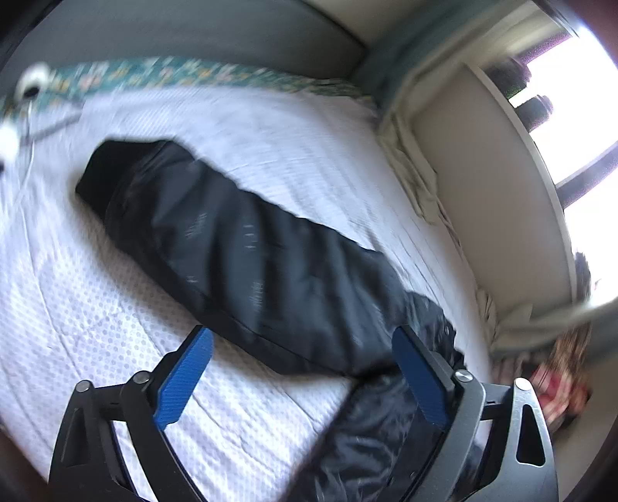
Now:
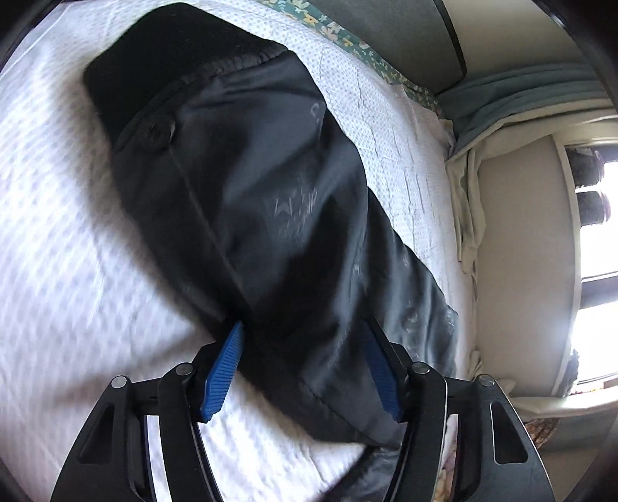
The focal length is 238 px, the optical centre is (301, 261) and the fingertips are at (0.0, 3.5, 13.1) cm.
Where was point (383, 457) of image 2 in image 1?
[368, 393]
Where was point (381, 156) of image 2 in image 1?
[287, 160]
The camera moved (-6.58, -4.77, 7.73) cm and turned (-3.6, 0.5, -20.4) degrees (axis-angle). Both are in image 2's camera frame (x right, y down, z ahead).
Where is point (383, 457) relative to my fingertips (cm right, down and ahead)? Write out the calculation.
Match in image 1: (368, 393)
Lens distortion: too large to triangulate
Estimated depth ≈ 18.6 cm
Right of the camera ≈ 9.1 cm
Down from the camera ≈ 21.8 cm
From the fingertips = (right, down, depth) - fingertips = (9.1, 21.8, 18.6) - (0.0, 3.5, 13.1) = (9.1, 18.3, 5.5) cm
Is that point where the fingertips would close? no
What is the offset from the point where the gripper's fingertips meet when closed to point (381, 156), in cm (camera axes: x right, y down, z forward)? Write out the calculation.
Match in image 1: (287, 160)
Lens distortion: too large to triangulate
Estimated depth ≈ 26.6 cm
Right of the camera ≈ 10.0 cm
Down from the camera ≈ -13.3 cm
From the fingertips = (right, down, depth) - fingertips = (10.0, -13.3, 26.6) - (0.0, 3.5, 13.1) = (10.0, -16.8, 13.5) cm
Is that point where the fingertips would close? no
